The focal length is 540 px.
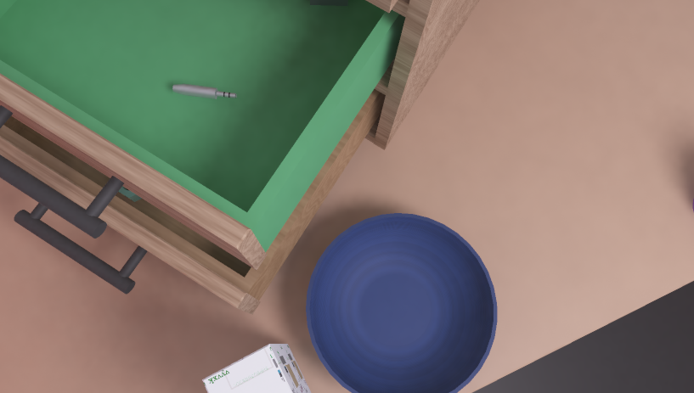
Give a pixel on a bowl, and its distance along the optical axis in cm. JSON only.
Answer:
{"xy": [401, 309], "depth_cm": 45.4}

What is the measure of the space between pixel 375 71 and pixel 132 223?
0.20 metres

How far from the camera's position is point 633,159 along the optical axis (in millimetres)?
504

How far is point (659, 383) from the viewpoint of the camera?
4.135ft

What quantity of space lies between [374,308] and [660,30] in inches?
15.88

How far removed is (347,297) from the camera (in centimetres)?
45.3

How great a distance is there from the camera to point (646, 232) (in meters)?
0.49

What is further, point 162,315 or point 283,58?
point 162,315

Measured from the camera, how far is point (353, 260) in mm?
454

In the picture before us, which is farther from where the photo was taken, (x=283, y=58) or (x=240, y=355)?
(x=240, y=355)

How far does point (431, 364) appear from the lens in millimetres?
436

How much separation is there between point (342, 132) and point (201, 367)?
22.8 cm

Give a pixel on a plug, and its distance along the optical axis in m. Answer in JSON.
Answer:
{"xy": [200, 91], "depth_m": 0.371}

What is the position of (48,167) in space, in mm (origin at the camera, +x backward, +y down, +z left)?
(-378, -20, 210)

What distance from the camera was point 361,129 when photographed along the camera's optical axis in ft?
1.44

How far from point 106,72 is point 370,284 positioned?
0.26 metres

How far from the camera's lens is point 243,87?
38.1cm

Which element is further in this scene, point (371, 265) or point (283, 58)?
point (371, 265)

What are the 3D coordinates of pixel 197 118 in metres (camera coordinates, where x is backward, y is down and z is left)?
(-0.374, -0.054, 0.104)
